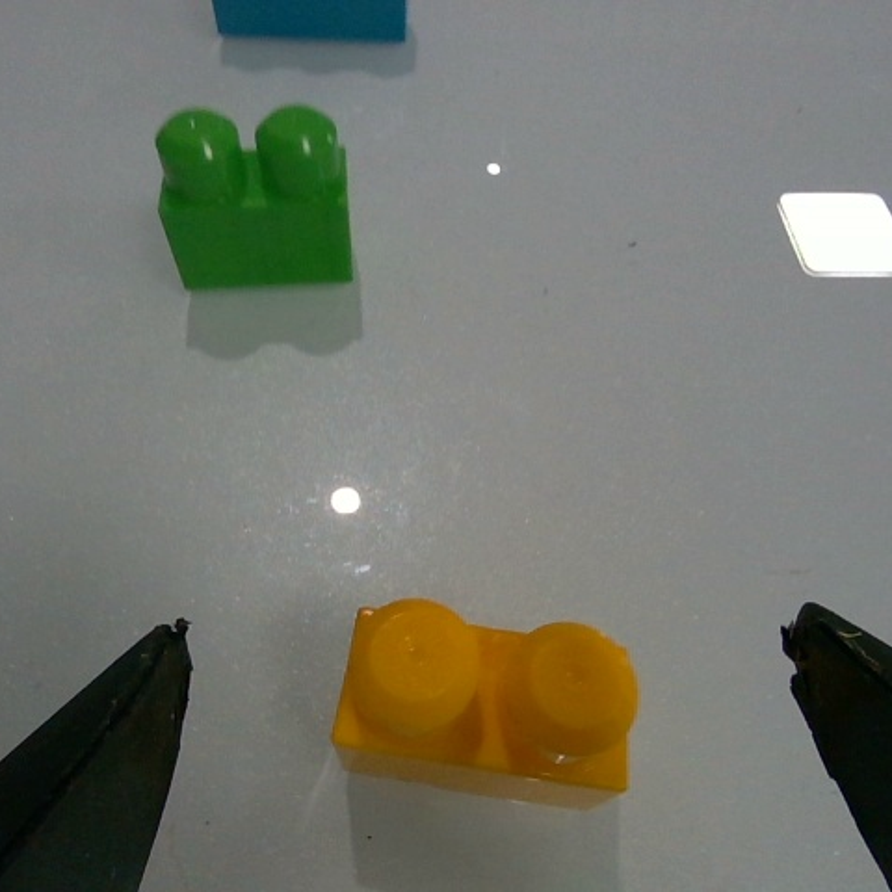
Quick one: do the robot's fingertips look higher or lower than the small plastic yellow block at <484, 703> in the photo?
The robot's fingertips are higher in the photo.
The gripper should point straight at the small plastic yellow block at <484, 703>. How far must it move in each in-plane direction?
Adjust 0.3 inches right and 2.1 inches down.
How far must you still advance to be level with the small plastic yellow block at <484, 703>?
Looks like 1.3 inches.
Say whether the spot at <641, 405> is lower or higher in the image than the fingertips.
The spot at <641, 405> is higher in the image.
